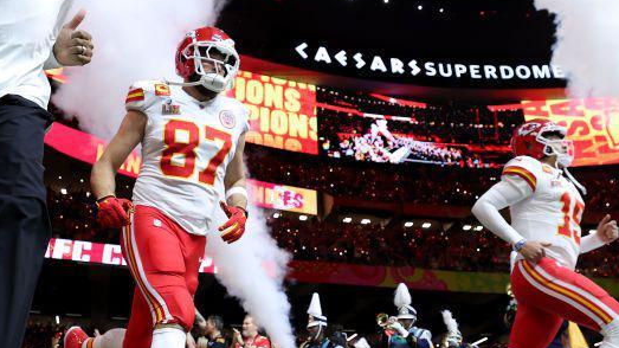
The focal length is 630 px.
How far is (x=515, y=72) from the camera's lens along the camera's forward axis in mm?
33081

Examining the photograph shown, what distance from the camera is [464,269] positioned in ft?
92.6

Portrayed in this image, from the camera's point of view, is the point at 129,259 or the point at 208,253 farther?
the point at 208,253

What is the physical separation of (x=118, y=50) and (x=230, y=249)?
720cm

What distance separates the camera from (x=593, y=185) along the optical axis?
35.5 meters

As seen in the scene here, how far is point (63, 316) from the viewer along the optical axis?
2686 centimetres

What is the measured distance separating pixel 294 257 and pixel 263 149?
610 cm

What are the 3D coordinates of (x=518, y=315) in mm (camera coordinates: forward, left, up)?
(4805, -1487, -1011)

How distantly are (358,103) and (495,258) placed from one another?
9549 mm

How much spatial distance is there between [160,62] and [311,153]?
11778 millimetres

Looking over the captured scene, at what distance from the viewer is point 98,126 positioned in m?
22.9

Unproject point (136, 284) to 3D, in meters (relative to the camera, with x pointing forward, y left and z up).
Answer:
(3.40, 0.94, -0.60)

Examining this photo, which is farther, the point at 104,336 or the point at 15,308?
the point at 104,336

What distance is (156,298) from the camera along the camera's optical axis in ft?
10.4

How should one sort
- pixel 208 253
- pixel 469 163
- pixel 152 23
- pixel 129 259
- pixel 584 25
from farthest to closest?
pixel 469 163, pixel 208 253, pixel 152 23, pixel 584 25, pixel 129 259

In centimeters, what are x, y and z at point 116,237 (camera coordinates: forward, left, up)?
(2424, 757, -248)

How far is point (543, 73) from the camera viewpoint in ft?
108

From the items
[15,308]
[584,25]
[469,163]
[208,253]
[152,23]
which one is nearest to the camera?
[15,308]

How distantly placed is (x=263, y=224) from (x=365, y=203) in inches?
307

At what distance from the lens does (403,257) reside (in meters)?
29.3

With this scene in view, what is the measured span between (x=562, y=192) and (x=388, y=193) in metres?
29.0

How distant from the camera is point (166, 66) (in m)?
17.6

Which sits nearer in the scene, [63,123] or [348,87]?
[63,123]
